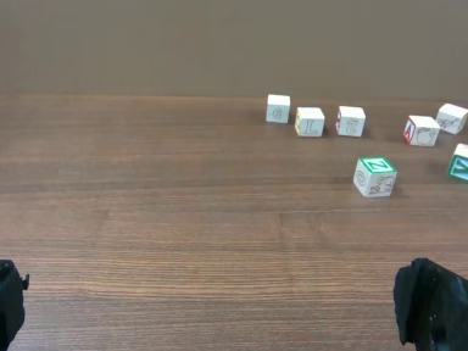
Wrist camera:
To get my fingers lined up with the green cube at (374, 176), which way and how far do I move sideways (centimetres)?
16.1 right
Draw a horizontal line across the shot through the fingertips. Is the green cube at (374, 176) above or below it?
above
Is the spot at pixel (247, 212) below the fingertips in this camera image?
no
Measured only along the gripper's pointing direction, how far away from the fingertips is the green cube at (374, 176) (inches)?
10.7
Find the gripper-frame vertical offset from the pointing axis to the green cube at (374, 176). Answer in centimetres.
13.6 down
